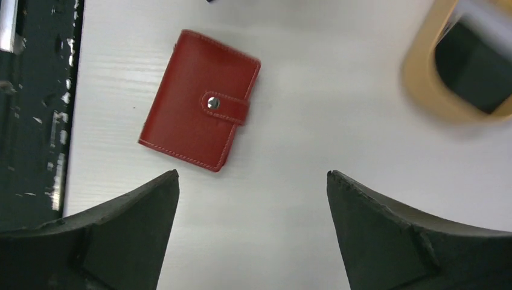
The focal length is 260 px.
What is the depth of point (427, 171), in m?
0.258
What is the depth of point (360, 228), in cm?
10.2
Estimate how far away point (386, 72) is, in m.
0.259
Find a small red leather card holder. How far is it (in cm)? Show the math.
Position in the image: (200, 108)
Opposite edges: (180, 159), (225, 45)
Apparent span = sqrt((225 - 180)^2 + (159 - 45)^2) = 123 px
Actual span ≈ 10.2 cm
Depth = focal length * actual span / apparent span = 260 * 10.2 / 123 = 21.6 cm
